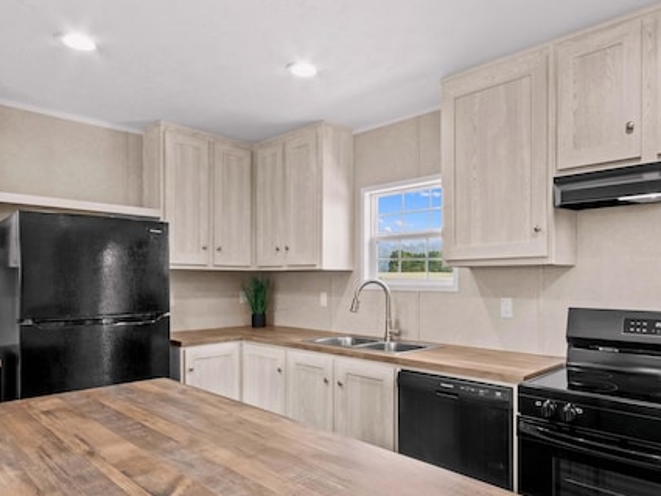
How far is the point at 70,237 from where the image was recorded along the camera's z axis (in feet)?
9.20

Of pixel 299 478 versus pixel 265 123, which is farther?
pixel 265 123

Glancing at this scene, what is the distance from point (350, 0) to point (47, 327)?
222cm

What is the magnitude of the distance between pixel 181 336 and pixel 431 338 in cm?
182

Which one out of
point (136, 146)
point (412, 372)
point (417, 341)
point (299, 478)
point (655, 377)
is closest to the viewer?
point (299, 478)

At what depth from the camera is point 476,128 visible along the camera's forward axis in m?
2.65

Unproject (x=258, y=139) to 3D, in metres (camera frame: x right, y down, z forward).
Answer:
(-0.58, -0.88, 4.13)

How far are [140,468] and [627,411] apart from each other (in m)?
1.63

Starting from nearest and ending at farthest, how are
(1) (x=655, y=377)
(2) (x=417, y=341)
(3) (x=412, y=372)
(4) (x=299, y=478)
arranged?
(4) (x=299, y=478) < (1) (x=655, y=377) < (3) (x=412, y=372) < (2) (x=417, y=341)

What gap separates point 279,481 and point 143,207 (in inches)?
127

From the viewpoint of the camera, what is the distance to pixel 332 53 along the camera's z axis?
2576 mm

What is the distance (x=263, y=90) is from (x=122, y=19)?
97cm

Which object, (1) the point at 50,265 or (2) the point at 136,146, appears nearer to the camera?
(1) the point at 50,265

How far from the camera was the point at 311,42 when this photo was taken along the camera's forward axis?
246 centimetres

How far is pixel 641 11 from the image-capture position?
6.85 feet

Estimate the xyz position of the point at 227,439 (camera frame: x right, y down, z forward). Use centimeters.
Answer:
(-25, 47, 120)

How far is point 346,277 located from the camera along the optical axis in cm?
385

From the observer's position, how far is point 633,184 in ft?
6.79

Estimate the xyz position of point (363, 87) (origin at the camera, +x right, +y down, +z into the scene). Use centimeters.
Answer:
(20, -95, 301)

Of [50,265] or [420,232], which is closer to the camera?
[50,265]

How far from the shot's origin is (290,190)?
3.87 meters

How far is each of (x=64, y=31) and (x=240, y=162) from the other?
1844mm

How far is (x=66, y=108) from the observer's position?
345cm
